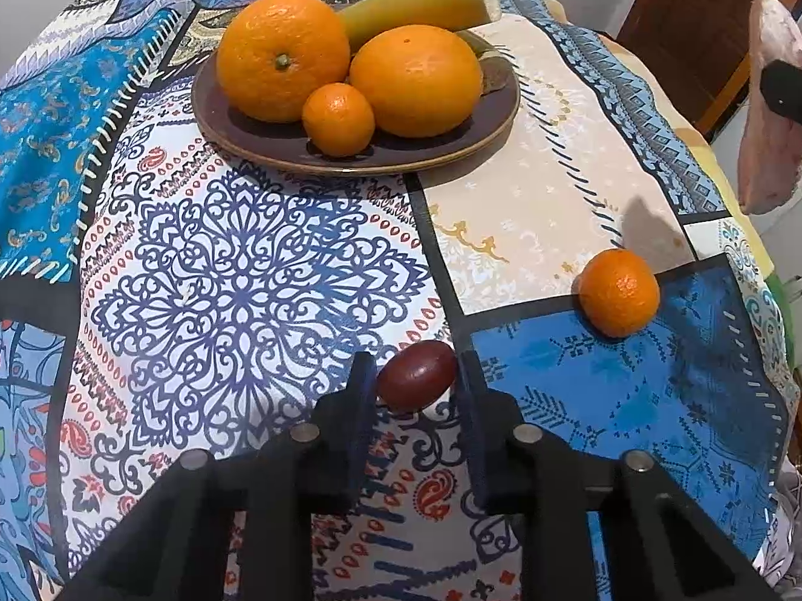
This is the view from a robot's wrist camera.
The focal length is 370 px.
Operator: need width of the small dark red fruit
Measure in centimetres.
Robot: Approximately 2 centimeters.
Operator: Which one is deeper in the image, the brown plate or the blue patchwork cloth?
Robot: The brown plate.
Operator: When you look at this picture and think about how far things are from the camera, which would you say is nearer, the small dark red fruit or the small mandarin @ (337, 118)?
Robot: The small dark red fruit.
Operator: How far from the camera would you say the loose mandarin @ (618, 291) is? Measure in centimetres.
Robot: Approximately 13 centimeters.
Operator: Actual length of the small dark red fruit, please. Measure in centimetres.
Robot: Approximately 3 centimeters.
